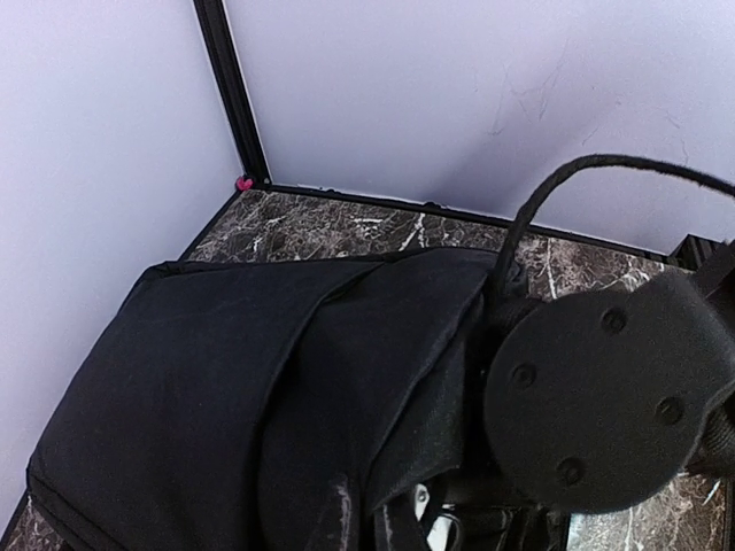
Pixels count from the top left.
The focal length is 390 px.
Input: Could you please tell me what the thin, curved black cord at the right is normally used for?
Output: Carrying power or signals
Input: Is point (94, 310) less than 0.93 meters from the camera?
Output: yep
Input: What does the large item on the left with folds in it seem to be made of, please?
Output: Black fabric
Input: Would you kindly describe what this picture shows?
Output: A large black fabric item, possibly a bag, lies on a dark marble-patterned surface between pale walls, with a round black mechanical part and a cable on the right.
Input: Which is nearer to us in this shot, the black round housing at (604, 395) or point (249, 134)?
Output: Going with the black round housing at (604, 395).
